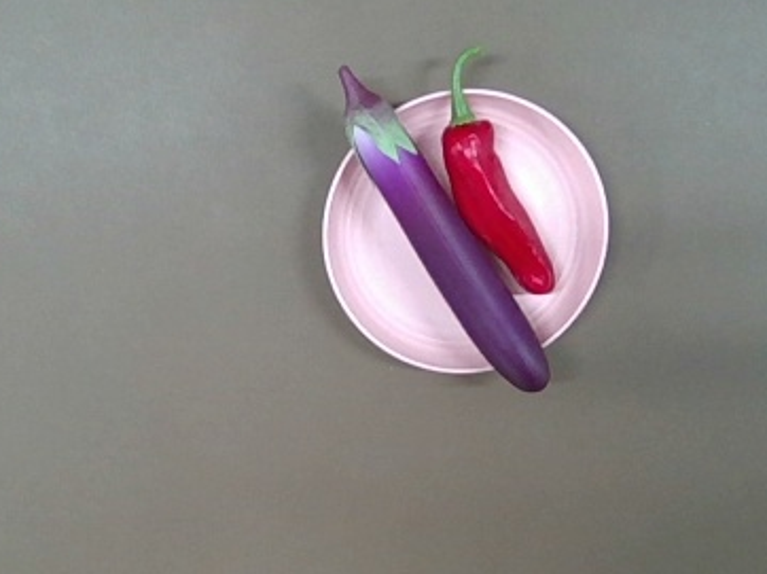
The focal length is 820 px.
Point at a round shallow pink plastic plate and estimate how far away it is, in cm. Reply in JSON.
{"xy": [388, 297], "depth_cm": 60.6}
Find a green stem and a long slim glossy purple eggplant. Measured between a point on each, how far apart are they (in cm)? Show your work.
Green stem: at (460, 117), depth ≈ 55.3 cm
Long slim glossy purple eggplant: at (460, 265), depth ≈ 55.1 cm
Difference across the image ≈ 10.0 cm
Depth difference = 55.3 − 55.1 = 0.2 cm
Distance = √(difference across the image² + depth difference²) = √(10.0² + 0.2²) = 10.0 cm
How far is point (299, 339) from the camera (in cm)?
62.4
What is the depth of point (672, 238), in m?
0.596
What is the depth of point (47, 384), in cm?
64.2
